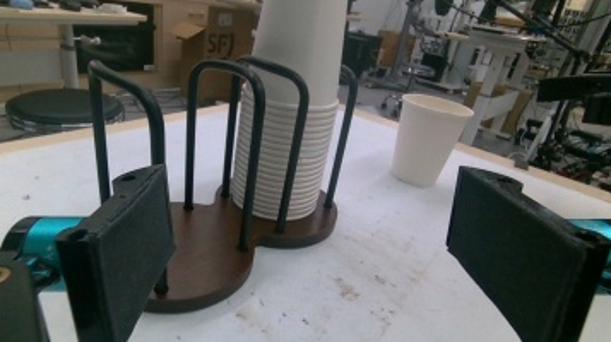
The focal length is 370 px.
**From what you can see on screen, is the cardboard box at pixel [218, 41] up or down from the cup at pixel [435, 118]?**
up

**If the robot picked up the cup at pixel [435, 118], would it need to carry it left or right to reach the cardboard box at pixel [218, 41]?**
left

**Is the width of the cup at pixel [435, 118] shorter than 10 cm? Yes or no?**
yes

